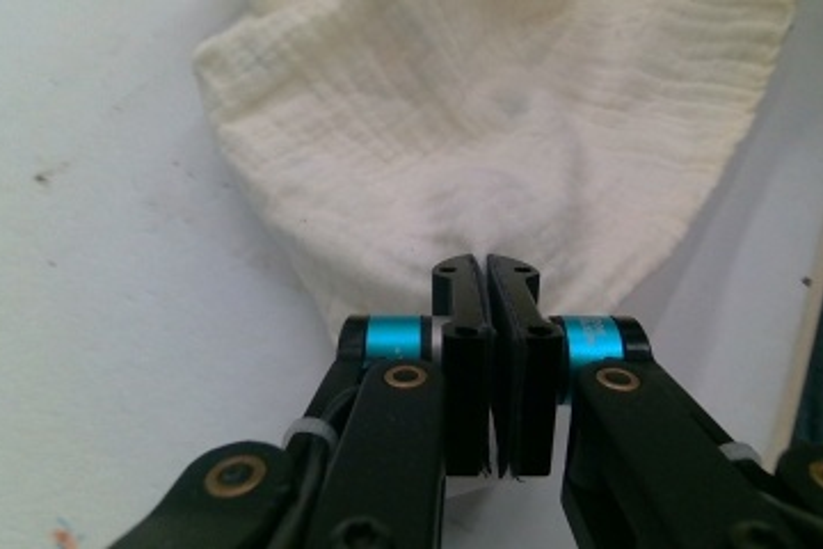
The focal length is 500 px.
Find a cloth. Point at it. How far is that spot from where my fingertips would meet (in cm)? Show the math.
Where the fingertips would meet: at (474, 307), depth: about 11.4 cm
Cloth: at (444, 129), depth: about 18.7 cm
Ahead = object depth - fingertip depth = 18.7 - 11.4 = 7.3 cm
Right of the fingertips: about -0.5 cm
Down from the fingertips: about -6.2 cm
Distance = sqrt(ahead^2 + right^2 + down^2) = sqrt(7.3^2 + (-0.5)^2 + (-6.2)^2) = 9.6 cm
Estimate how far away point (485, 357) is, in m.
0.081
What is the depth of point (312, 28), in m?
0.187
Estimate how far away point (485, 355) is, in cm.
8.1
